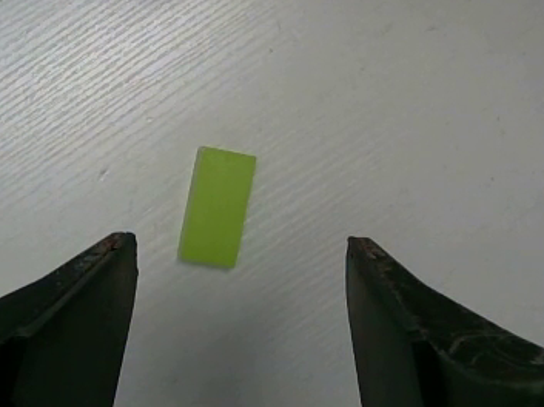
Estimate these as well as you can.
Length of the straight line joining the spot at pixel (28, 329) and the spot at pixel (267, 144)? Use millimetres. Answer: 198 millimetres
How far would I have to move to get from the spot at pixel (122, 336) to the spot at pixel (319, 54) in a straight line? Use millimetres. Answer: 182 millimetres
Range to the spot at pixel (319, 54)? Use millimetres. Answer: 280 millimetres
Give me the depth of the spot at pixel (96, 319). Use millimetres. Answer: 117 millimetres
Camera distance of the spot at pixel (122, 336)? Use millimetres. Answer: 139 millimetres
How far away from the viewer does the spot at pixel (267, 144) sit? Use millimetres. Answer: 276 millimetres
